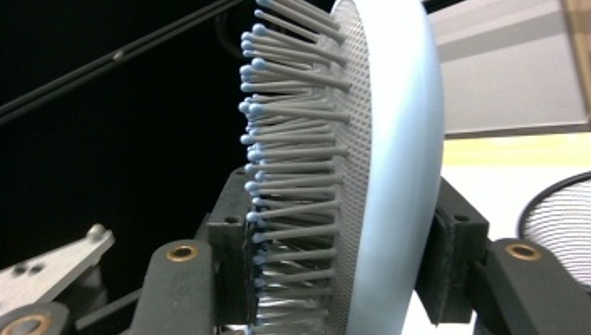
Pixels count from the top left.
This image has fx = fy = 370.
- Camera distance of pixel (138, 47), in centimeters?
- 110.5 centimeters.
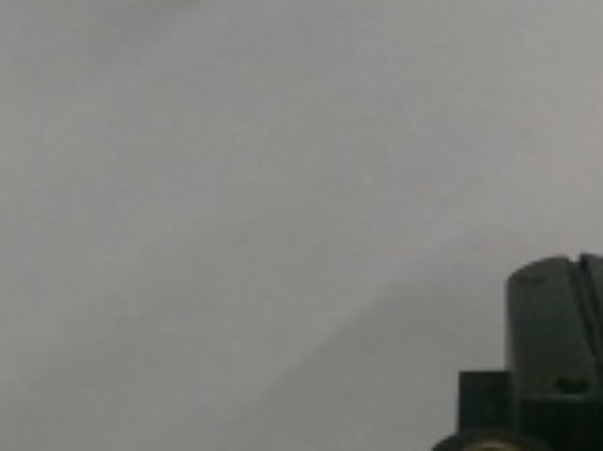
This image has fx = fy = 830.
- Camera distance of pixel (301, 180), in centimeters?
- 13.7 centimeters.
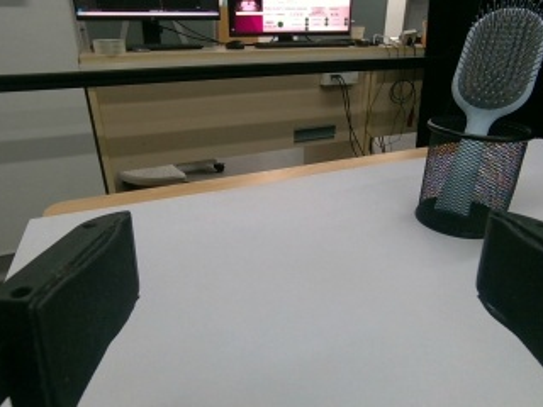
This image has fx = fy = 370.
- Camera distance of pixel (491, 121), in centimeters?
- 35.6 centimeters.
